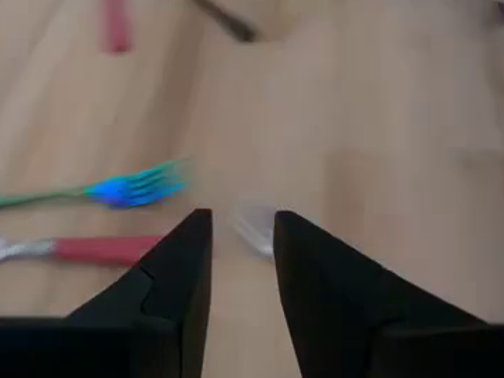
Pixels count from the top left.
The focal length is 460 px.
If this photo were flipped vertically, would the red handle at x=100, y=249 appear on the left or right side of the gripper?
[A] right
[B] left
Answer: B
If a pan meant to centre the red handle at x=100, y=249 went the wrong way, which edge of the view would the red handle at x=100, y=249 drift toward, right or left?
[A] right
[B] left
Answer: B
